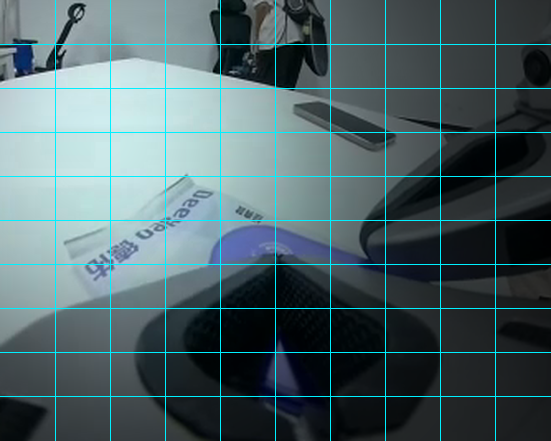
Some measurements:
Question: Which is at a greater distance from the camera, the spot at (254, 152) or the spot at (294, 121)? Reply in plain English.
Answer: The spot at (294, 121) is the more distant one.

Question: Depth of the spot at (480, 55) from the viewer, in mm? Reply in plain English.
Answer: Somewhere near 2305mm.

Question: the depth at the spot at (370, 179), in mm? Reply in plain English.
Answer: 255mm, roughly.

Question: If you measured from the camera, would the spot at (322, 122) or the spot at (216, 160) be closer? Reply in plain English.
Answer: The closer one is the spot at (216, 160).

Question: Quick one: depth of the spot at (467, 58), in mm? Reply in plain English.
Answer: Somewhere near 2332mm.

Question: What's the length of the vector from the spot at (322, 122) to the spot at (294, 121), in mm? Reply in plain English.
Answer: My estimate is 44mm.

